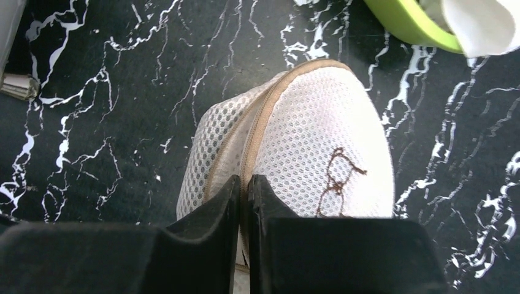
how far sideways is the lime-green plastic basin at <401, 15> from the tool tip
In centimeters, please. 11.4 cm right.
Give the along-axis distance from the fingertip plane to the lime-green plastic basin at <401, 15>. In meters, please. 0.114 m.
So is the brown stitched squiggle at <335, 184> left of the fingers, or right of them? Right.
